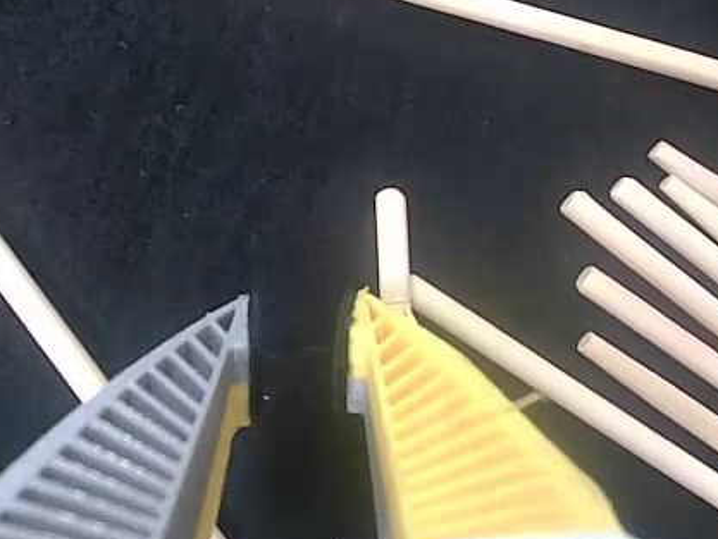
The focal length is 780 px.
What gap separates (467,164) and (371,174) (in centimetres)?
1.9

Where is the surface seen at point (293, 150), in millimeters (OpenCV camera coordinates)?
(-13, -23, 151)

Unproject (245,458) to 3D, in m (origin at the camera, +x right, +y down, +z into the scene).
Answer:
(-0.021, 0.035, 0.146)

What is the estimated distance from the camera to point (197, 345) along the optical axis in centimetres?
11.1

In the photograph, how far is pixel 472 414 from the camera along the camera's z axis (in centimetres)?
10.6

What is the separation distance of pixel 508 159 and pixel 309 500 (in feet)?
0.247

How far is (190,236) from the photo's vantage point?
148 mm

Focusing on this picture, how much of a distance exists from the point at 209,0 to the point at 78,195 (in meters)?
0.046

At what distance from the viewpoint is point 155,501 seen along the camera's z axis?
8.3 cm

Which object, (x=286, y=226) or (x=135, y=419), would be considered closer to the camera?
(x=135, y=419)

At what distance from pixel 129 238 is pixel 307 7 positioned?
5.7 centimetres

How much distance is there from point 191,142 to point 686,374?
0.106 m

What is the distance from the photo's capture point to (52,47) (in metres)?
0.148

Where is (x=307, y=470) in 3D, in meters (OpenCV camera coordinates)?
(-0.010, 0.037, 0.147)

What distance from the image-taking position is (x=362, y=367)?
0.406 ft

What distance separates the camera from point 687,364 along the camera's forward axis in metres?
0.155

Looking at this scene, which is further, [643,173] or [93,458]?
[643,173]

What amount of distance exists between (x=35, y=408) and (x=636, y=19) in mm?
140

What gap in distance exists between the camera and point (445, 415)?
107mm

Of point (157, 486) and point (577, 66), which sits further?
point (577, 66)

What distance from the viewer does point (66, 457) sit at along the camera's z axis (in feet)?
0.290
